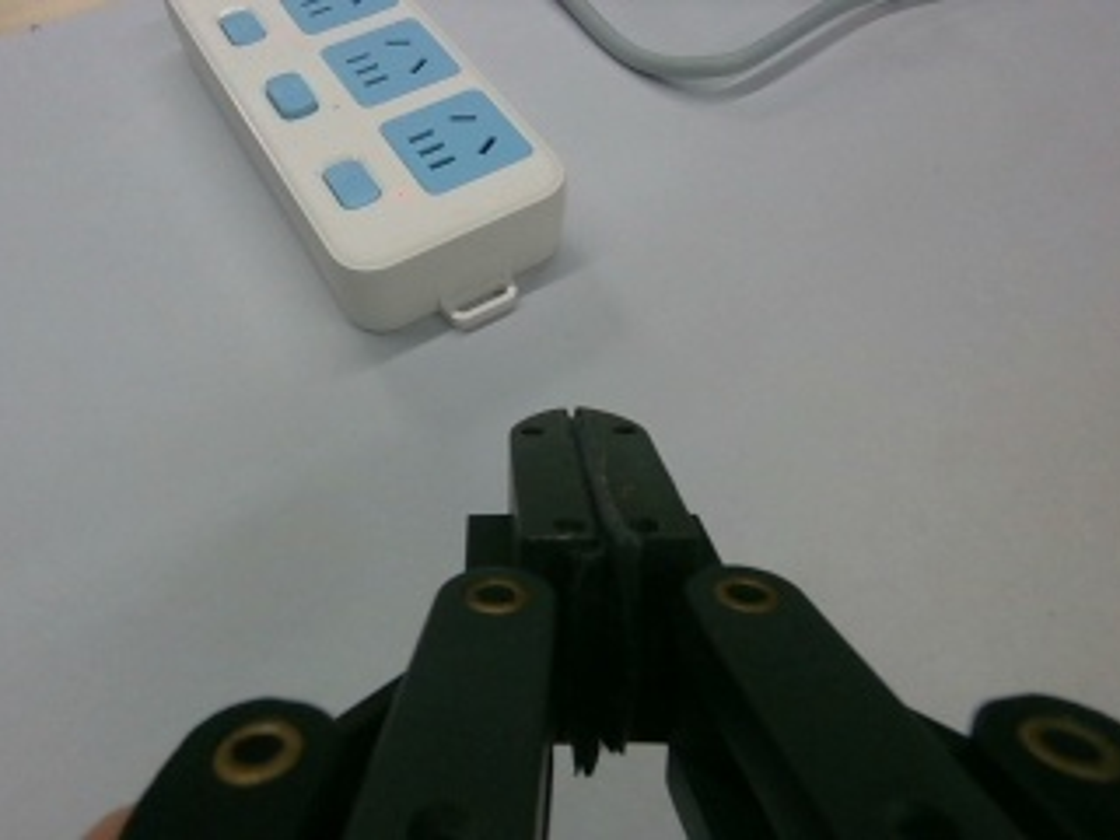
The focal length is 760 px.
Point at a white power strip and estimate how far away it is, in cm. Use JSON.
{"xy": [404, 166], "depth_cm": 21.2}
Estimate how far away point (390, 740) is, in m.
0.055
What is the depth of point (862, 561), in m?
0.187
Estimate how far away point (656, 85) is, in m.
0.278
